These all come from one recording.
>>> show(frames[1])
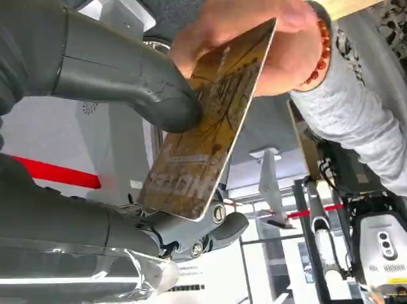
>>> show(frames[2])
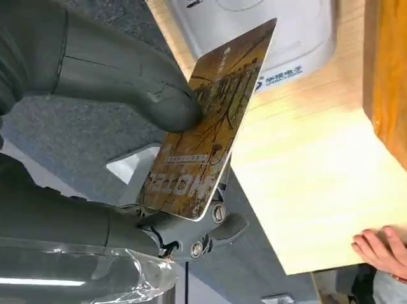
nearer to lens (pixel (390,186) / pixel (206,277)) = Pixel (390,186).
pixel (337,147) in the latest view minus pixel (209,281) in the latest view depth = -2.49 m.
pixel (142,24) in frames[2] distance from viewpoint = 0.88 m.
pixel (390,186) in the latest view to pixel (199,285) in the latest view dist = 2.88 m.
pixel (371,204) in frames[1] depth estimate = 1.63 m.
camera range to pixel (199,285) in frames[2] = 2.86 m.
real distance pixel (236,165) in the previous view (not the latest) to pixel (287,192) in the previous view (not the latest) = 2.27 m.
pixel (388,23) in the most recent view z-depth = 0.16 m.
